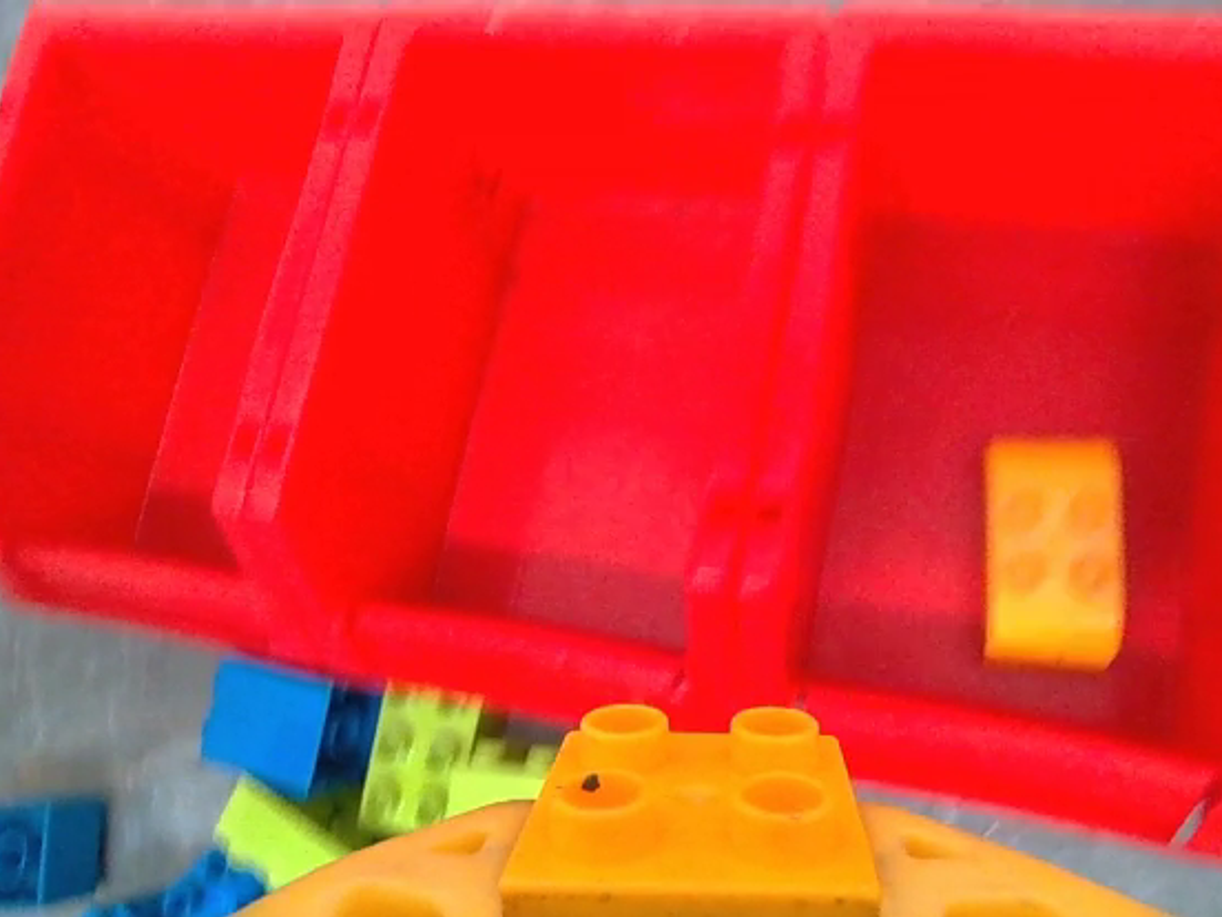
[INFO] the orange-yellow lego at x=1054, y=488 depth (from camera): 9 inches
